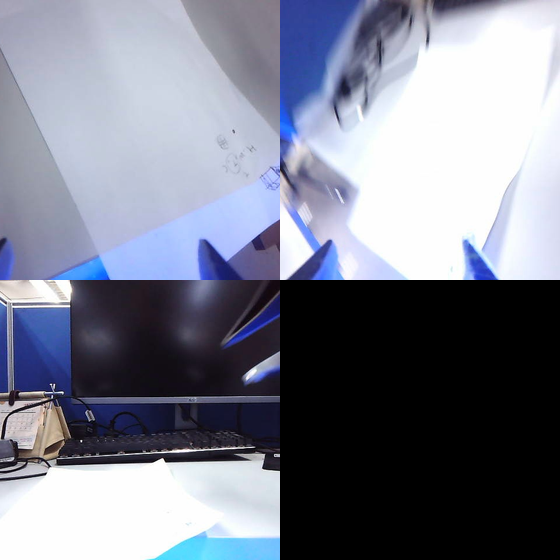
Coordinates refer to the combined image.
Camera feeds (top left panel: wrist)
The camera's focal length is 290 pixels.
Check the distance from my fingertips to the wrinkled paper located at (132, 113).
16.8 centimeters.
